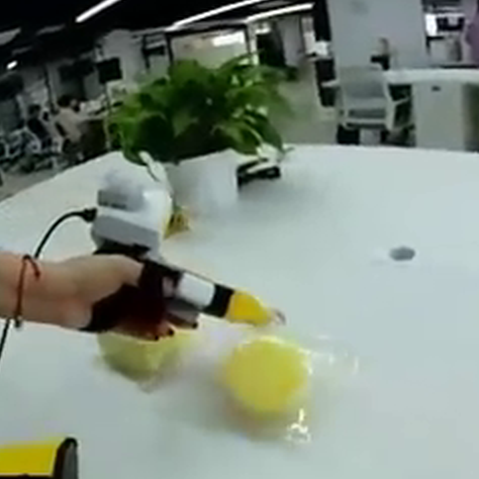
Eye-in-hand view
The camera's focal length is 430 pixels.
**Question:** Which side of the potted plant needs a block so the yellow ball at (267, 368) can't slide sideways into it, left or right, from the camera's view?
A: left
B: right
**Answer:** B

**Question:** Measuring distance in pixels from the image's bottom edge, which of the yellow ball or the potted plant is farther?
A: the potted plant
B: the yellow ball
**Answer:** A

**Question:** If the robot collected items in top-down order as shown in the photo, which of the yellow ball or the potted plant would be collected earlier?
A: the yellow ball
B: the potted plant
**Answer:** B

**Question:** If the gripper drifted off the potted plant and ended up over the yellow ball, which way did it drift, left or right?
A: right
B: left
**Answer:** A

